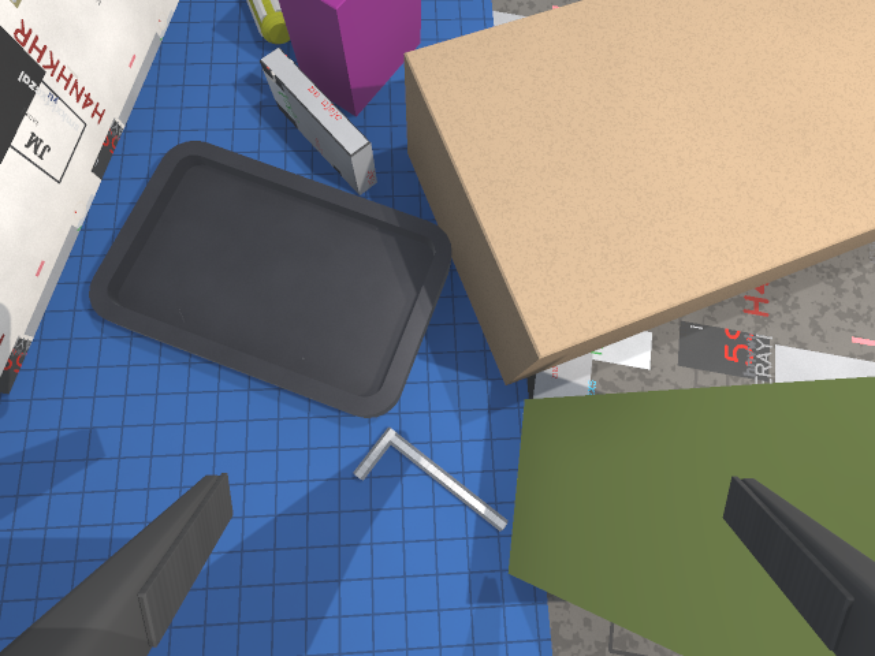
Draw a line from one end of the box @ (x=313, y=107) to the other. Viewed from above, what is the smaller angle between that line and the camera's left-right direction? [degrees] 48 degrees.
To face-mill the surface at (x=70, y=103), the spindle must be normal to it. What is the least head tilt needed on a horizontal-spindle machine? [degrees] 0 degrees.
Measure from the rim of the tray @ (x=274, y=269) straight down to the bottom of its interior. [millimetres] 9 millimetres.
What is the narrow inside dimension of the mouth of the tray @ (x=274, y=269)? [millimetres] 82 millimetres.
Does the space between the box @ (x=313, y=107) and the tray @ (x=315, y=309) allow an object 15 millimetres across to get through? No.
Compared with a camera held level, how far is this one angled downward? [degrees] 76 degrees.
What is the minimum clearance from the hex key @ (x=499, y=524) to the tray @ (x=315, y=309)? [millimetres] 6 millimetres.
